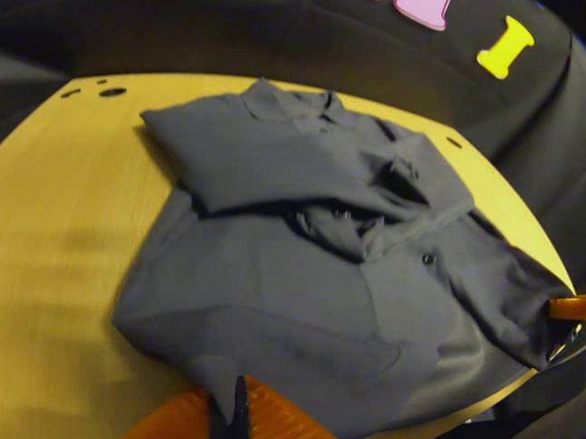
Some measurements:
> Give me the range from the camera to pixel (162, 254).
Maybe 216mm.
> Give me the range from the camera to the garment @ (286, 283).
Maybe 227mm.
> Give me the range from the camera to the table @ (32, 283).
Maybe 162mm.
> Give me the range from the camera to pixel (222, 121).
Maybe 364mm.
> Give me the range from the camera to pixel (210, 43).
Maybe 483mm.
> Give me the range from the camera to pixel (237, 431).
Maybe 77mm.
